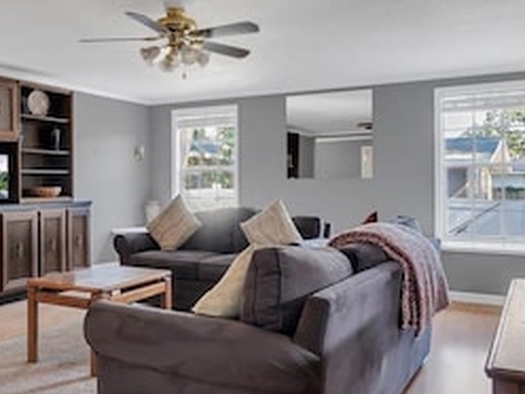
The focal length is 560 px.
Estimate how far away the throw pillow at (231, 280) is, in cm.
216.6
